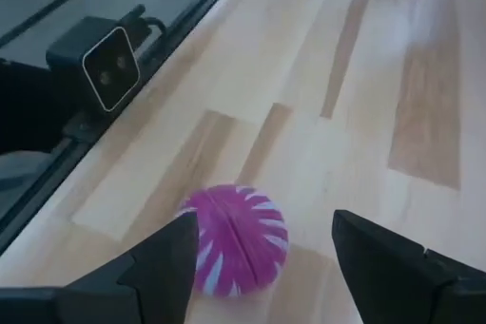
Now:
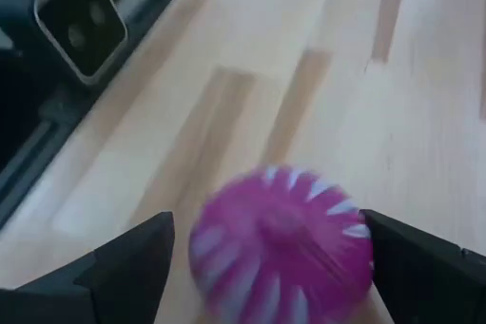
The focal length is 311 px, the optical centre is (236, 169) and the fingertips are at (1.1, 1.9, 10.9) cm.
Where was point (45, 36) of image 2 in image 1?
[87, 78]
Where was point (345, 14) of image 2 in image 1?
[305, 79]
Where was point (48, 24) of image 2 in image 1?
[88, 69]
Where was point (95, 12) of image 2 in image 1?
[120, 61]
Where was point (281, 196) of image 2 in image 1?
[241, 205]
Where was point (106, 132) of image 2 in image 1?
[118, 152]
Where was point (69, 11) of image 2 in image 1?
[104, 60]
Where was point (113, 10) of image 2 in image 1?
[132, 59]
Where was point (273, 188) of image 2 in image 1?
[237, 199]
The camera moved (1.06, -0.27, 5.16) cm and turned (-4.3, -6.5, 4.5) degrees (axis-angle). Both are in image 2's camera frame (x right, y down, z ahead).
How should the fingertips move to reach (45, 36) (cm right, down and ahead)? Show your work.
Same point in image 1: (87, 78)
Lens distortion: small
With the camera's turn undone = (87, 78) rotated by (4.3, 6.5, -4.5) degrees = (118, 68)
Disparity in x = 118 - 45 = 73 px
Pixels from centre = 118 - 236 = -118 px
Depth = (focal length * move right - pixels from centre * move ahead) / disparity = (311 * 1.06 - (-118) * 5.16) / 73 = (329.66 - (-608.88)) / 73 = 938.54 / 73 = 12.9 cm
Right of the camera ~ -8.1 cm
Down from the camera ~ -5.6 cm
Offset = (right, down, depth) - fingertips = (-8.1, -5.6, 12.9) - (1.1, 1.9, 10.9) = (-9.2, -7.5, 2.0) cm
Between the fingers? no
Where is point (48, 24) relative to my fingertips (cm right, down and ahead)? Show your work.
Same point in image 1: (88, 69)
Lens distortion: small
With the camera's turn undone = (88, 69) rotated by (4.3, 6.5, -4.5) degrees = (118, 58)
Disparity in x = 118 - 48 = 70 px
Pixels from centre = 118 - 236 = -118 px
Depth = (focal length * move right - pixels from centre * move ahead) / disparity = (311 * 1.06 - (-118) * 5.16) / 70 = (329.66 - (-608.88)) / 70 = 938.54 / 70 = 13.4 cm
Right of the camera ~ -8.2 cm
Down from the camera ~ -6.4 cm
Offset = (right, down, depth) - fingertips = (-8.2, -6.4, 13.4) - (1.1, 1.9, 10.9) = (-9.3, -8.3, 2.5) cm
Between the fingers? no
